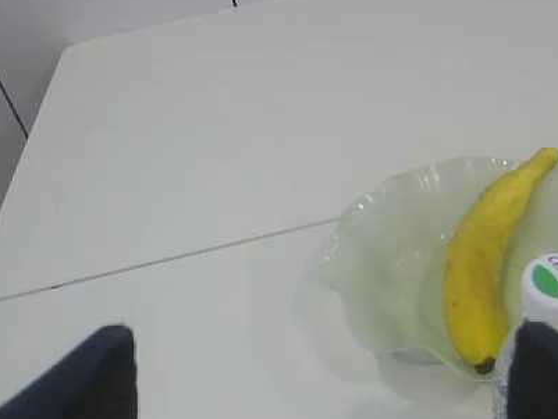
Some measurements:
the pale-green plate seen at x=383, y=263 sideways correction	Right 53 mm.
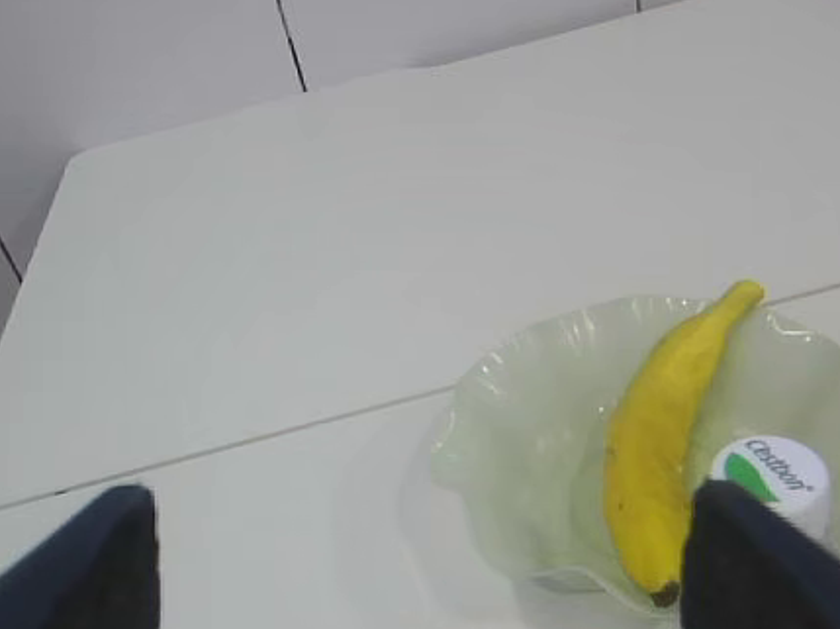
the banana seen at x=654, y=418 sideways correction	Right 124 mm.
